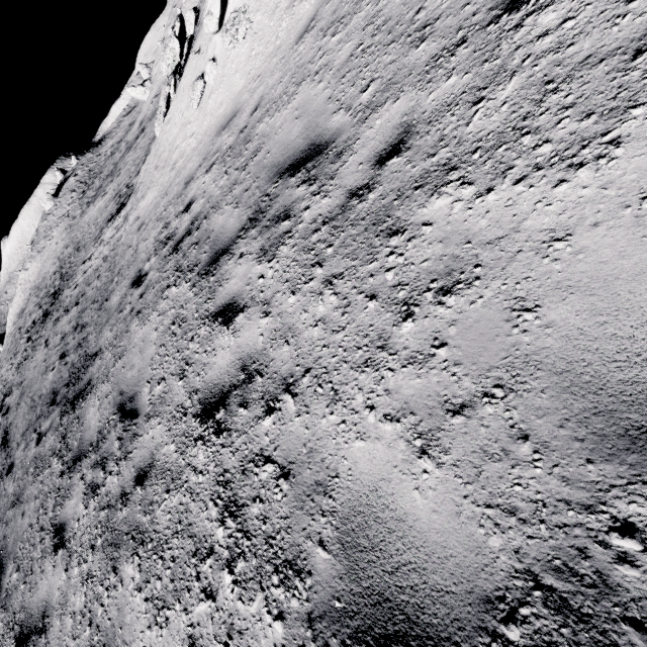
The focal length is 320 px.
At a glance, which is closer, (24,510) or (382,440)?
(382,440)

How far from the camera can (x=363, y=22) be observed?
148 inches

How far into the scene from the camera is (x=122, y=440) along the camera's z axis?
4316 mm

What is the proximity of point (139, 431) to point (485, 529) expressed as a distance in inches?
160

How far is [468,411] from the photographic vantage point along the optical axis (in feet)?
5.18

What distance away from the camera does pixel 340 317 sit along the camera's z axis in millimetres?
2402

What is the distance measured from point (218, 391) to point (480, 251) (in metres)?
2.56

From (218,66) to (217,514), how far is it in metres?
9.25

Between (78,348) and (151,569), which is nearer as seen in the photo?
(151,569)

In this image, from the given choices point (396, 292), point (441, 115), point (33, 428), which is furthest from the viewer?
point (33, 428)

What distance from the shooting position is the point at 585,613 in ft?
3.61

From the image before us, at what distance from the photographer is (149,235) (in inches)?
336

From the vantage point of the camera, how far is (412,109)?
2646 millimetres

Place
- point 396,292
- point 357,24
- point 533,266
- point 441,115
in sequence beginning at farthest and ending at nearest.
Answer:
point 357,24
point 441,115
point 396,292
point 533,266

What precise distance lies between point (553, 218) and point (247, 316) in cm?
260

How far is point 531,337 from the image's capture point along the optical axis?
151cm

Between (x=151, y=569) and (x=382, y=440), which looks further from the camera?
(x=151, y=569)

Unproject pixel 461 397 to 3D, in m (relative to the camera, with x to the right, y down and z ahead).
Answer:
(0.69, 0.37, 1.62)

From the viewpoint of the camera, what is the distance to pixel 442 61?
8.50 feet

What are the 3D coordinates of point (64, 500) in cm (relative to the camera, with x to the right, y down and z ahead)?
(-395, 270, 493)

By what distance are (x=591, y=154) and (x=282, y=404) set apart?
7.76 ft

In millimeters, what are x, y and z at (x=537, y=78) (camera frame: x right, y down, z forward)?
(1283, -1471, 1941)

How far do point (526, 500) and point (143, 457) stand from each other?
3.87 metres
